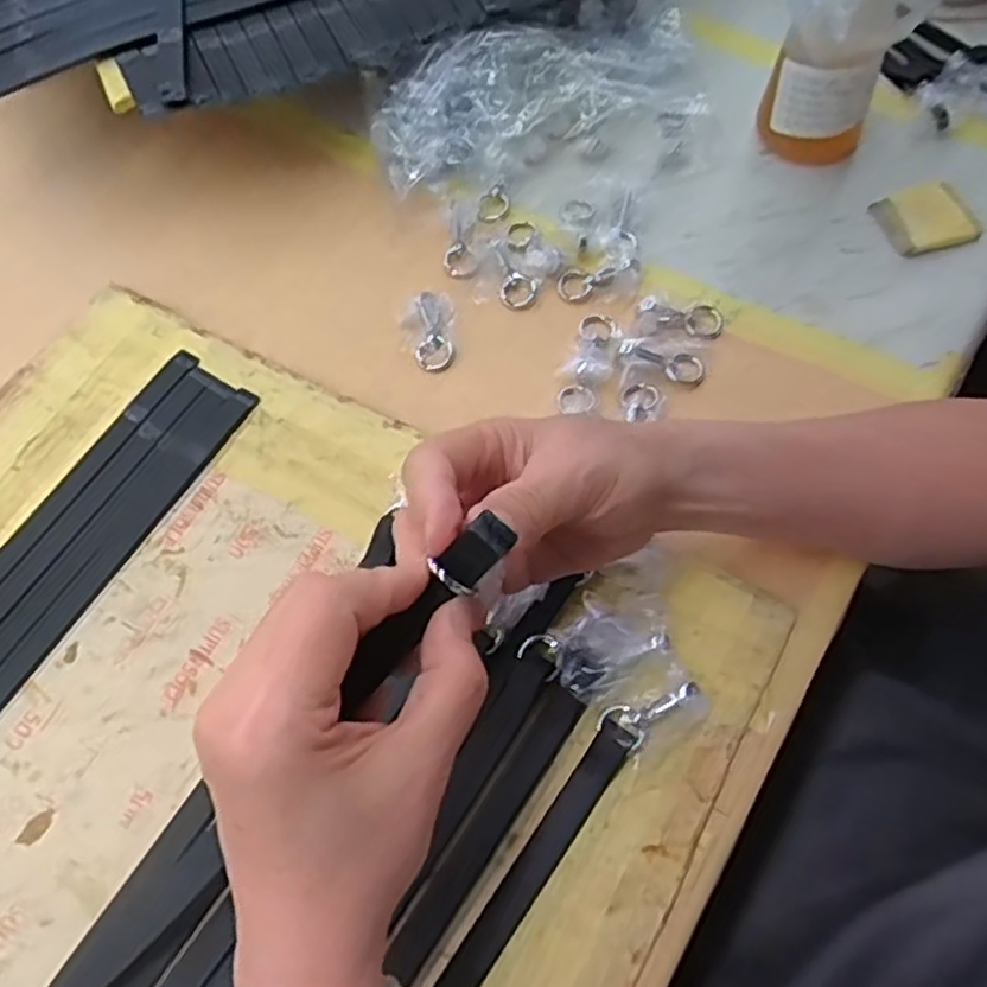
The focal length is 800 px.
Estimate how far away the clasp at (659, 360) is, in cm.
45.9
